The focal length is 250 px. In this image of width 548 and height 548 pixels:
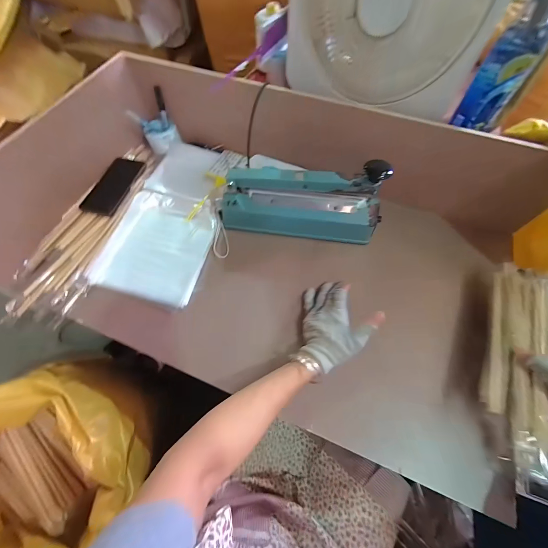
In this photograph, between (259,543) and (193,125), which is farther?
(193,125)

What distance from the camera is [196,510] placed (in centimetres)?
24.1

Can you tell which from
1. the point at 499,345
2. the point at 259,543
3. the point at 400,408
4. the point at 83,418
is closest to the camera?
the point at 259,543

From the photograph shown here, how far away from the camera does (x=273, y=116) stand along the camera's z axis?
61.2 centimetres

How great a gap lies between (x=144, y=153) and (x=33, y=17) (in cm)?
83.3

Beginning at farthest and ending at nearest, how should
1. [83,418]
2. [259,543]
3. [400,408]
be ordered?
1. [400,408]
2. [83,418]
3. [259,543]

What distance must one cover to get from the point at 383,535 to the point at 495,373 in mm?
292

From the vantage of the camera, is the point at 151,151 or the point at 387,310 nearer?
the point at 387,310

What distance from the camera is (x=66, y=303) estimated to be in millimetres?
470

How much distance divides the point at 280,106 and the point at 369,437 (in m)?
0.76

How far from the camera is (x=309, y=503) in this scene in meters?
0.43

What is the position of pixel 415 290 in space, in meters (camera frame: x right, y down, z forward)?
(0.287, 0.034, 0.517)

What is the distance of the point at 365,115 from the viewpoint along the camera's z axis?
1.797 ft

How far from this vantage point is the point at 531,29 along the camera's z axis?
1.110 ft

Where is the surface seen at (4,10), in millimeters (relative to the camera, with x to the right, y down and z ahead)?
(-679, -664, 640)

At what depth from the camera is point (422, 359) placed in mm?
492

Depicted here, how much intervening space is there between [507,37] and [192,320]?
25.36 inches

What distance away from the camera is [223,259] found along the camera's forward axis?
0.52 meters

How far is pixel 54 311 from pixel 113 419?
222mm

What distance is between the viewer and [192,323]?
467 millimetres

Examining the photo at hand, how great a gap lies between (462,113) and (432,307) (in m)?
0.34

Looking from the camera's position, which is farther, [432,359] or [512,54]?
[432,359]

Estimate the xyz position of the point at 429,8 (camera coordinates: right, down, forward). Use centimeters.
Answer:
(22.0, -37.5, 35.9)
